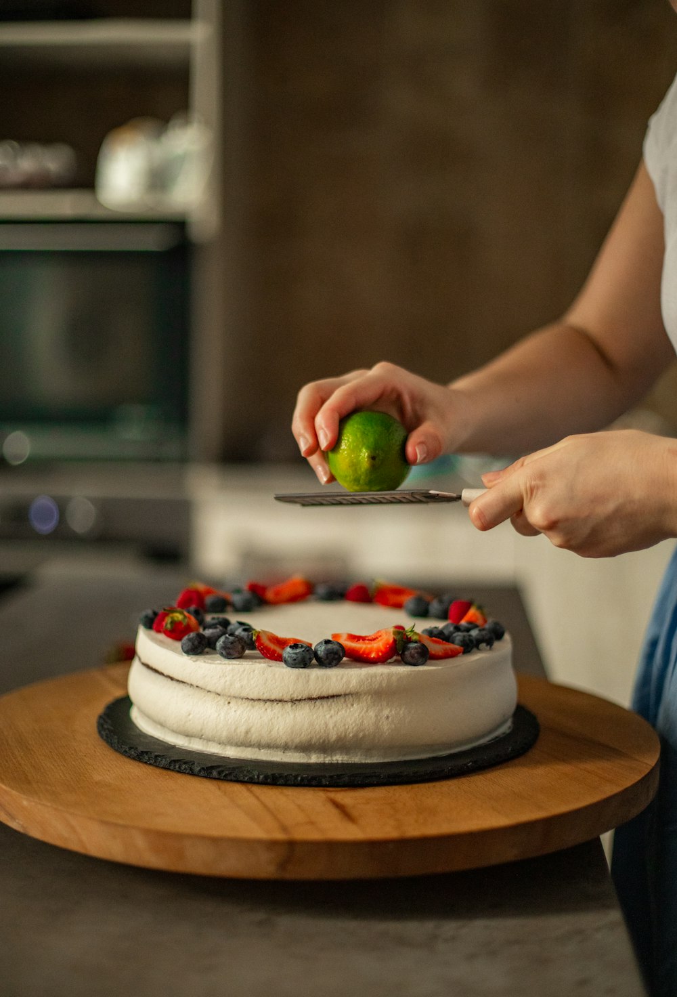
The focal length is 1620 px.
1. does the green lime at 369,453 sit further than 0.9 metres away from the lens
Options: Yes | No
Yes
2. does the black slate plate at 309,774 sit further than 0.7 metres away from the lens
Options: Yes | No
Yes
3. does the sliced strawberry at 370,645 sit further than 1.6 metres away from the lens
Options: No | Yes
No
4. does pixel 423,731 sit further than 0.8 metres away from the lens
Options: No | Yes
Yes
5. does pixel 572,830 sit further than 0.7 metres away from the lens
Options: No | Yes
Yes
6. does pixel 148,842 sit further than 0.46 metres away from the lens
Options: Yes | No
Yes
